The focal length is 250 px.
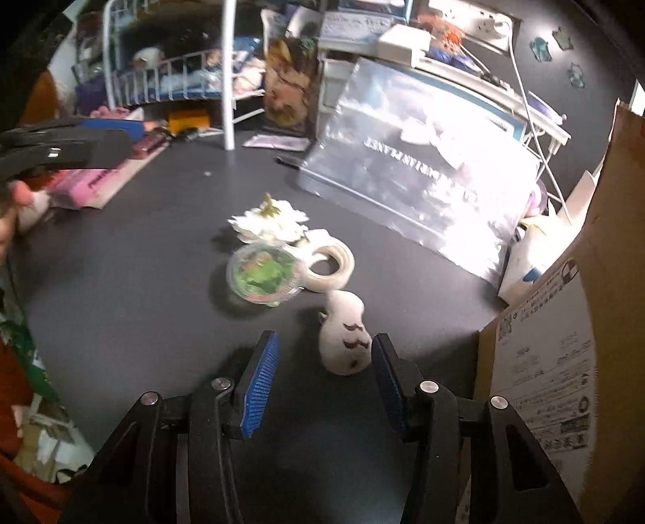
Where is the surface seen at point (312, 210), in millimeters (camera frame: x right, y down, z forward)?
(-9, -58, 220)

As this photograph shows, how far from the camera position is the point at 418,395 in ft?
0.24

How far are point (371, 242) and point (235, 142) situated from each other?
0.25 meters

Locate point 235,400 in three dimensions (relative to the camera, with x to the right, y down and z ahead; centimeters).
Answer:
(-2.9, 4.2, 7.2)

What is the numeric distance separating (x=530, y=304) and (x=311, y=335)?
13.4 centimetres

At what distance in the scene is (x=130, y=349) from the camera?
0.399 feet

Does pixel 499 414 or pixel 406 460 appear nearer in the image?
pixel 499 414

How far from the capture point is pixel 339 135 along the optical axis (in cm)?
22.3

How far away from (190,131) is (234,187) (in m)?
0.20

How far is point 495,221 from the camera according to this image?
0.21 meters

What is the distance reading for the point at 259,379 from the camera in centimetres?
8.9

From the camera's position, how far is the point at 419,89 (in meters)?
0.19

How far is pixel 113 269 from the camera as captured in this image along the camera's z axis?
0.510ft

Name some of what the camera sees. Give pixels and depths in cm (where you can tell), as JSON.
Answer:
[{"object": "white toy", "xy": [346, 343], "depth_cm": 12.4}, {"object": "cardboard box", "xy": [564, 322]}]

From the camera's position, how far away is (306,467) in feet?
0.33

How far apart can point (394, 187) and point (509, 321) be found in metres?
0.16

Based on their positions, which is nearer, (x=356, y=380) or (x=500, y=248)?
(x=356, y=380)

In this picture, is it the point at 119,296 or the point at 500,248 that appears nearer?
the point at 119,296
